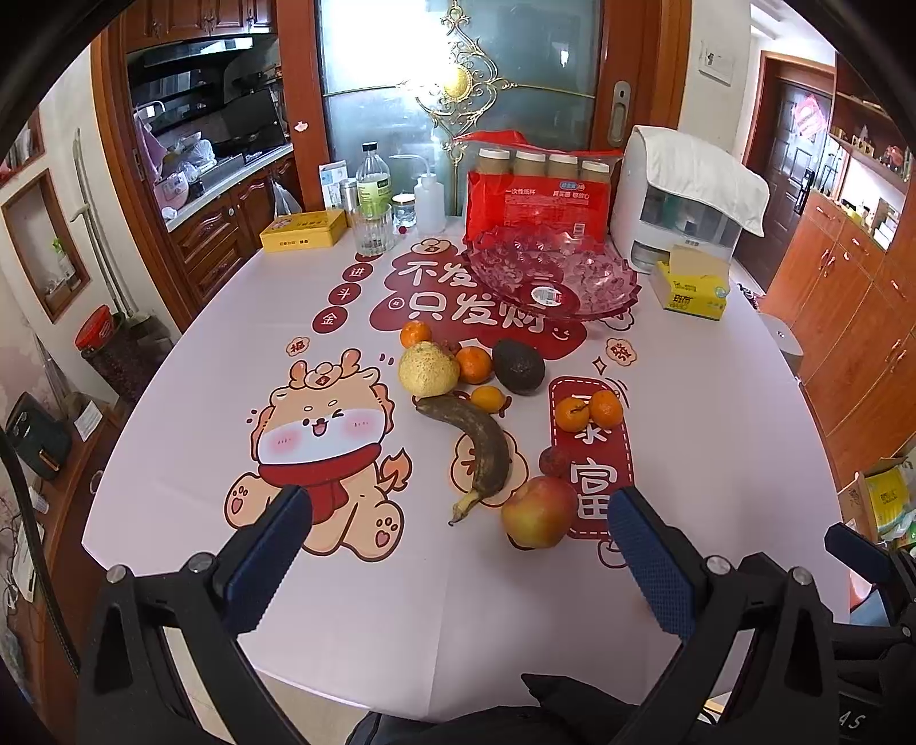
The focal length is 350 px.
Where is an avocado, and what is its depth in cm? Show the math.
Location: (520, 368)
Opposite edges: (492, 354), (543, 380)
Size in pixels = sqrt((543 - 492)^2 + (380 - 354)^2) = 57 px
Physical size: about 6.6 cm
Depth = focal length * physical size / size in pixels = 350 * 6.6 / 57 = 40.5 cm
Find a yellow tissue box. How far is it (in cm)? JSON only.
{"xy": [310, 228], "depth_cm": 63.8}
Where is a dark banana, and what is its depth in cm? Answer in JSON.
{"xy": [491, 451], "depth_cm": 34.0}
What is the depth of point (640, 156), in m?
0.45
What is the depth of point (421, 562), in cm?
29.6
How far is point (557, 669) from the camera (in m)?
0.23
